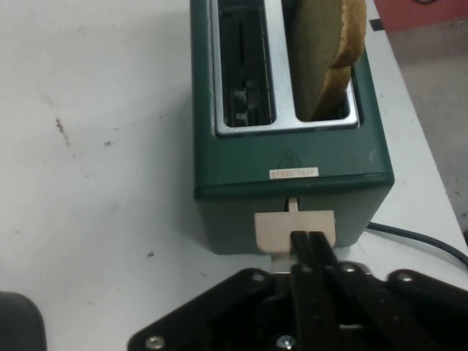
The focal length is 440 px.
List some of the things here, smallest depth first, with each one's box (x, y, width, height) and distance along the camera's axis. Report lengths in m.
1. green toaster: [191, 0, 203, 254], 0.282 m
2. bread slice: [288, 0, 78, 121], 0.292 m
3. black plastic object: [0, 292, 47, 59], 0.364 m
4. black plastic object: [367, 222, 101, 46], 0.408 m
5. black plastic object: [218, 0, 57, 127], 0.417 m

